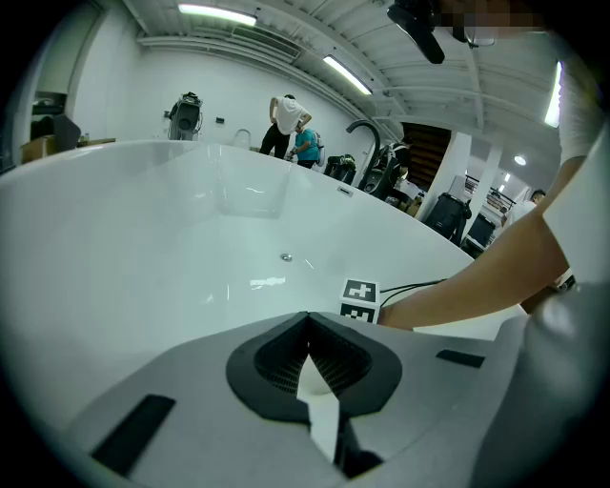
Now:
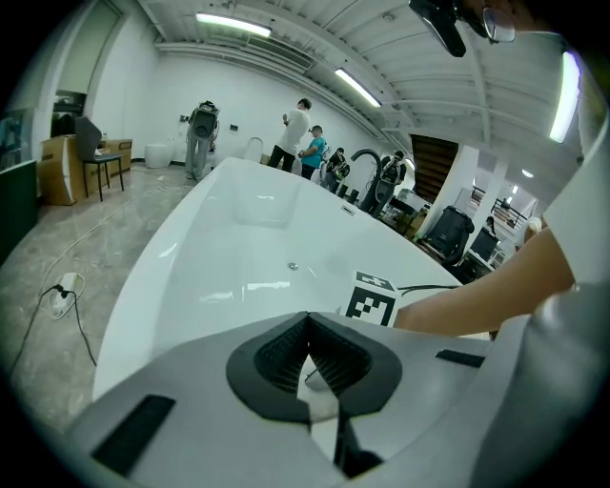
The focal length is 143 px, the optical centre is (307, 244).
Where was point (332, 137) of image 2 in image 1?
[321, 127]
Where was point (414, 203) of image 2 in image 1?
[408, 191]
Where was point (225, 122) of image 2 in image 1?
[210, 115]
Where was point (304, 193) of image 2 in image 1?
[296, 177]
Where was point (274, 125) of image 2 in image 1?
[261, 116]
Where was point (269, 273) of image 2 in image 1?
[260, 266]
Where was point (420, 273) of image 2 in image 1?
[436, 255]
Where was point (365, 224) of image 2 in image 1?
[367, 205]
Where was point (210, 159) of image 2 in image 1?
hidden
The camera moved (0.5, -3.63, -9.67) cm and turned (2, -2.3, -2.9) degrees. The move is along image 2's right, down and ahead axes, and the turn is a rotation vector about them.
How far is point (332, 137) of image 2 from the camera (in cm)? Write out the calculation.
Match in image 1: (321, 127)
Lens distortion: too large to triangulate
Depth by eye ~ 316.9 cm
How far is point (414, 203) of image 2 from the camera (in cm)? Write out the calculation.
Match in image 1: (408, 191)
Lens distortion: too large to triangulate
Depth by eye ~ 226.8 cm
